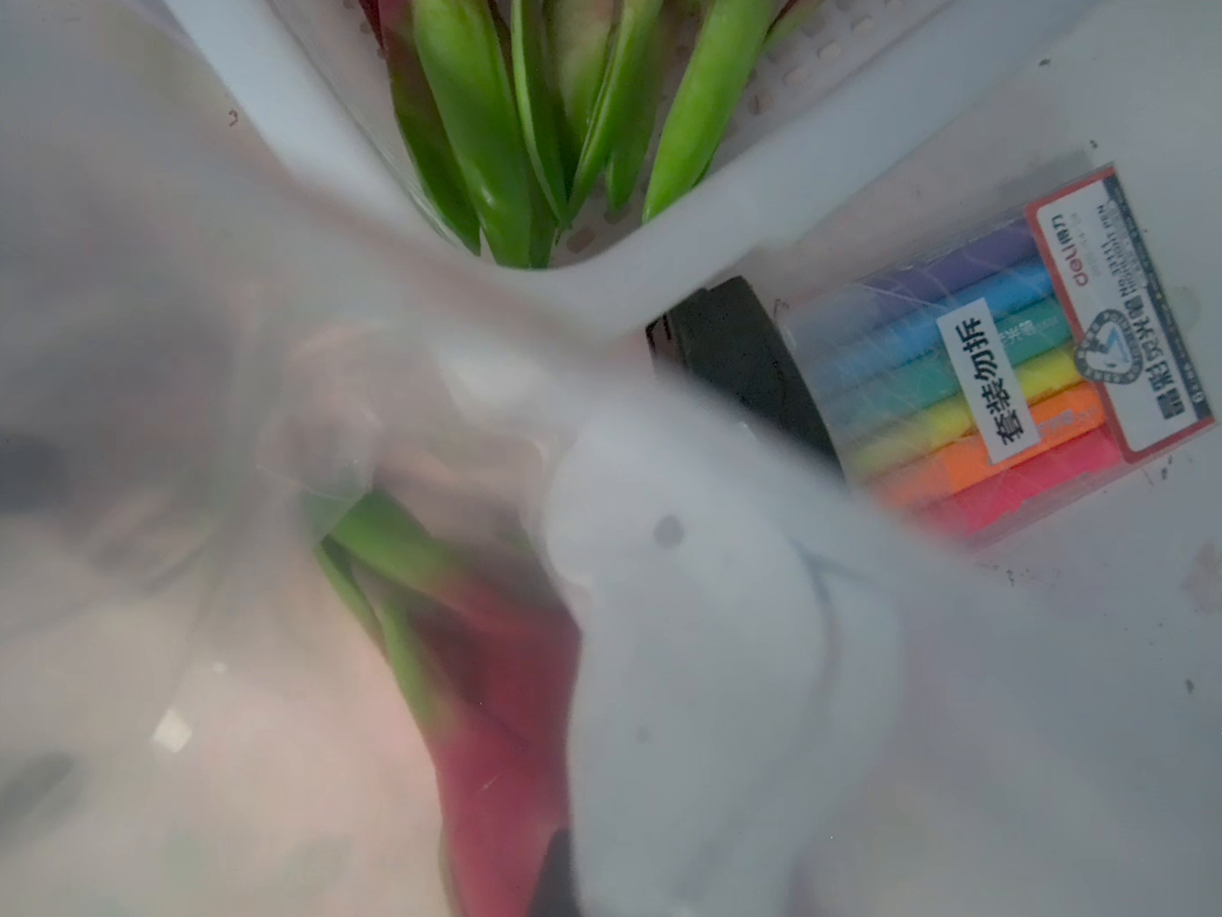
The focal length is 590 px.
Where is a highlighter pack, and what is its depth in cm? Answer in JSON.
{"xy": [999, 371], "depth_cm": 20.7}
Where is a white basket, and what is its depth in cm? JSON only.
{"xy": [901, 51], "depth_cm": 11.1}
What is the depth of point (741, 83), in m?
0.157
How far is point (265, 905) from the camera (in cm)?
19.7
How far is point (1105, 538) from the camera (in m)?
0.222
